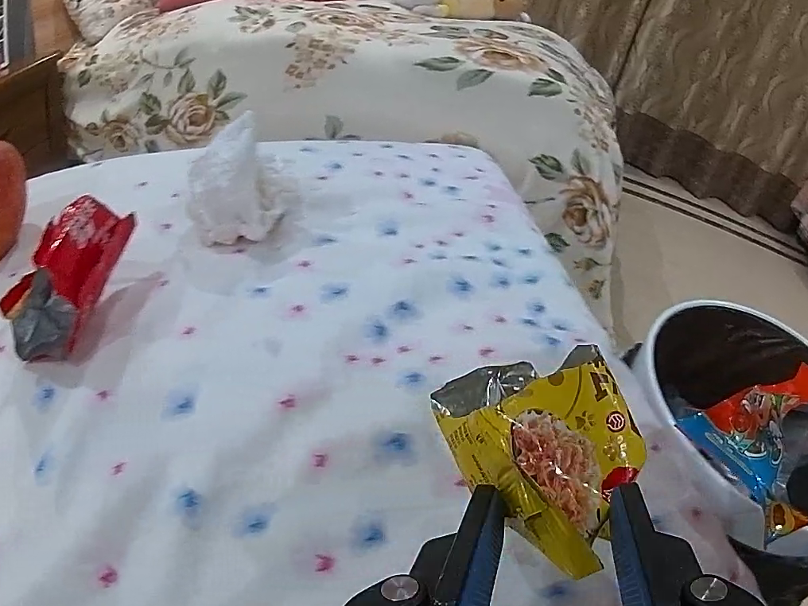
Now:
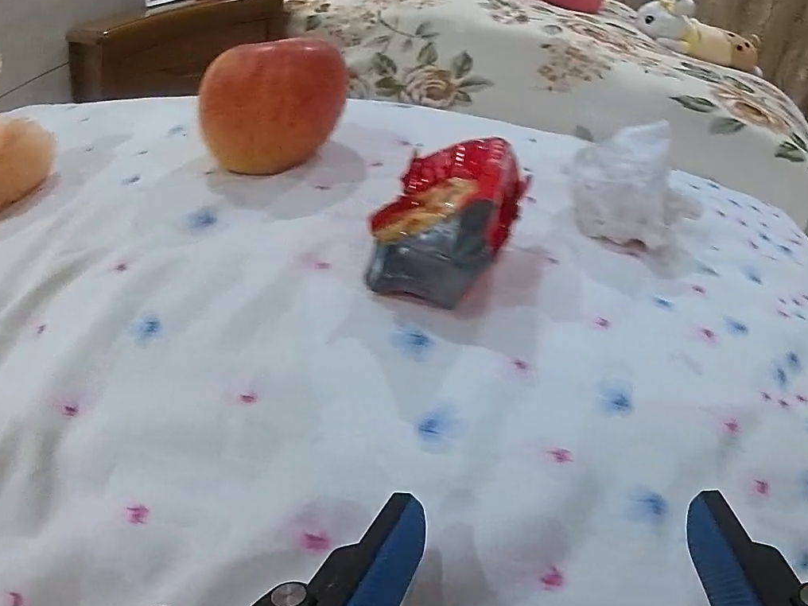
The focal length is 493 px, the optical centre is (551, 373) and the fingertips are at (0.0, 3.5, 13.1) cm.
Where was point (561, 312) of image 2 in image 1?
[156, 333]
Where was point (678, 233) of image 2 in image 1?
[305, 211]
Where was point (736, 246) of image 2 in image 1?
[382, 203]
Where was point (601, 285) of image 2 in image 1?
[202, 293]
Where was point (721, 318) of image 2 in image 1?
[320, 287]
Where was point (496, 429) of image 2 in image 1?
[80, 456]
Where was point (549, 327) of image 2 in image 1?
[140, 350]
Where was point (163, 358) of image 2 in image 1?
out of view
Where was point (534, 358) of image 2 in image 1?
[118, 384]
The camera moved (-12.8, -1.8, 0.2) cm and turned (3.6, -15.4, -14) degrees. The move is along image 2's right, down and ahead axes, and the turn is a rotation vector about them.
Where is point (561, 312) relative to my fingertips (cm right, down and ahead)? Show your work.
Same point in image 1: (156, 333)
Lens distortion: too large to triangulate
Estimated depth ≈ 21.3 cm
Right of the camera = (x - centre x) · depth / focal length = (561 - 551) · 21.3 / 493 = 0.4 cm
Down from the camera = (y - centre y) · depth / focal length = (312 - 373) · 21.3 / 493 = -2.6 cm
Offset = (right, down, depth) - fingertips = (0.4, -2.6, 21.3) - (0.0, 3.5, 13.1) = (0.4, -6.1, 8.2) cm
Between the fingers? no
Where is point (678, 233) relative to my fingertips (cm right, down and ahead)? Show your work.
Same point in image 1: (305, 211)
Lens distortion: too large to triangulate
Estimated depth ≈ 29.9 cm
Right of the camera ≈ 8.1 cm
Down from the camera ≈ -9.0 cm
Offset = (right, down, depth) - fingertips = (8.1, -9.0, 29.9) - (0.0, 3.5, 13.1) = (8.1, -12.5, 16.8) cm
Between the fingers? no
